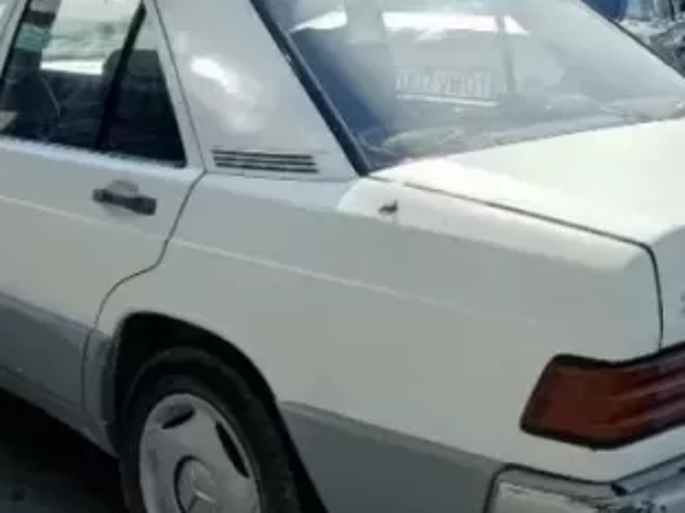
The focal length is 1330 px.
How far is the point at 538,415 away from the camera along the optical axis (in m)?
2.63

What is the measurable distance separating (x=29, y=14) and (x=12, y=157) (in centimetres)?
45

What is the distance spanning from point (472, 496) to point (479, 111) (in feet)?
3.60

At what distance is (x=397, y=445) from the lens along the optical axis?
9.21 ft

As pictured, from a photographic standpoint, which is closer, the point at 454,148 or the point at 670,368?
the point at 670,368

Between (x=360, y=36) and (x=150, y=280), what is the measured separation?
827mm

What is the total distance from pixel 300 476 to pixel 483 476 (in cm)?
54

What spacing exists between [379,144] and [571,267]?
27.0 inches

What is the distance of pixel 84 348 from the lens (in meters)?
3.55

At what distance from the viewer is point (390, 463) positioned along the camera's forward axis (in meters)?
2.83

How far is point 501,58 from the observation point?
3.75m

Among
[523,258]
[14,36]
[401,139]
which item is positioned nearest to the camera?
[523,258]

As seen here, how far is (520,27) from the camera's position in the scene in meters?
3.89

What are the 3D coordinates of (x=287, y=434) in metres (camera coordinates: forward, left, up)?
(3.07, 0.13, -0.41)

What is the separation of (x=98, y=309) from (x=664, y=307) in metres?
1.54

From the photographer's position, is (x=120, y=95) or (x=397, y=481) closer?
(x=397, y=481)

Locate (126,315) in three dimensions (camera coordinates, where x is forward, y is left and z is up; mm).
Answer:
(3391, 550, -151)

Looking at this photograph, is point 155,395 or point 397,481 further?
point 155,395

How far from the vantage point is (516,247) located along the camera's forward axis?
2645mm

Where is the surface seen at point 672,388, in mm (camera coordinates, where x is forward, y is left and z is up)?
(2661, -647, -258)

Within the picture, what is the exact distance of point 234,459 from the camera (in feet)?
10.6

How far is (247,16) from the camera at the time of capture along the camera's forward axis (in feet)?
10.8

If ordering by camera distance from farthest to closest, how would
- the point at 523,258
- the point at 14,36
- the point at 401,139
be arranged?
1. the point at 14,36
2. the point at 401,139
3. the point at 523,258
